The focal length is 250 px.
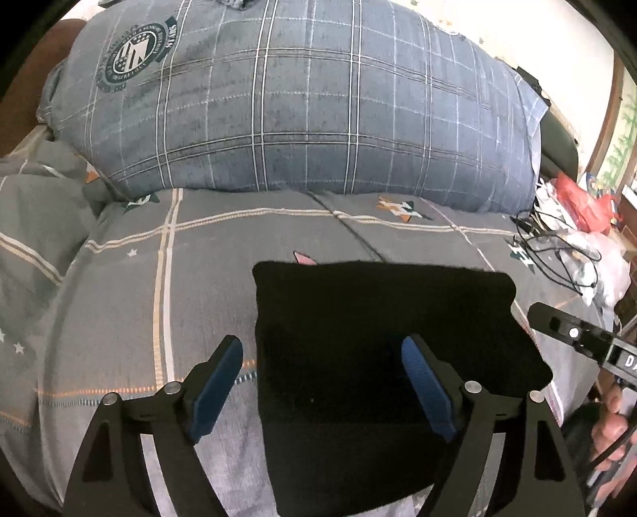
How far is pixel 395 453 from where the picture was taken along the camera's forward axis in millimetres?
111

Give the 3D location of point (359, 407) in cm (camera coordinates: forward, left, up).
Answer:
(12.9, -2.2, -8.1)

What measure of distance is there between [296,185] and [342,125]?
13.0 cm

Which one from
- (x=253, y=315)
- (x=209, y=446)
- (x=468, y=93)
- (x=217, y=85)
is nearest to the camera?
(x=209, y=446)

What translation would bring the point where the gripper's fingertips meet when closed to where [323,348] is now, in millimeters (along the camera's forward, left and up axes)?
(18, -1, -14)

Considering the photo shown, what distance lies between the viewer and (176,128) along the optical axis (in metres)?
0.28

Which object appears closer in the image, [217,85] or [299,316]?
[299,316]

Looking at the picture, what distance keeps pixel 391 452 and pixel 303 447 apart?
2.07 inches

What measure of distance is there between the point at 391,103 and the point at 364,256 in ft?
0.98

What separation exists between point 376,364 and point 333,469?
7.1 cm

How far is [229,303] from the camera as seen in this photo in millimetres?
203

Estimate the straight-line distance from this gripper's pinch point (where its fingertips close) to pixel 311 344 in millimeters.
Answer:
23

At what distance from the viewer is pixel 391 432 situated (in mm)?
120

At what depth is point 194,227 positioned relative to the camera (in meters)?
0.27

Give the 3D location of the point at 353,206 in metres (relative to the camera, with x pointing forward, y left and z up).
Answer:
(0.361, -0.048, 0.098)

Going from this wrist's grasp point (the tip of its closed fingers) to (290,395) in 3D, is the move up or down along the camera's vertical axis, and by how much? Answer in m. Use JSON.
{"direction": "down", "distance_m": 0.039}

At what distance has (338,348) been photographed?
14.9 centimetres

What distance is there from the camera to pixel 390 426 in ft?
0.40

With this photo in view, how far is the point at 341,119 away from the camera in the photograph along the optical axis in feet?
1.14

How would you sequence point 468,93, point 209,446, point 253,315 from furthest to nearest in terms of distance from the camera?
point 468,93
point 253,315
point 209,446

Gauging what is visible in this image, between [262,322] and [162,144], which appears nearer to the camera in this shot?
[262,322]

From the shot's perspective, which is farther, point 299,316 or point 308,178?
point 308,178

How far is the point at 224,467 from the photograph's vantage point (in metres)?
0.11

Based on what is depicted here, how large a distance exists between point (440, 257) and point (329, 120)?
0.27 meters

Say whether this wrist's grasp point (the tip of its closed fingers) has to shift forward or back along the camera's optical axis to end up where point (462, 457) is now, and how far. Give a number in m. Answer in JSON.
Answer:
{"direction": "back", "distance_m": 0.089}

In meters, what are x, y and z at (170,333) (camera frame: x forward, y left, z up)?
(0.171, 0.125, -0.052)

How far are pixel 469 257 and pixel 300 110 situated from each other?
340 mm
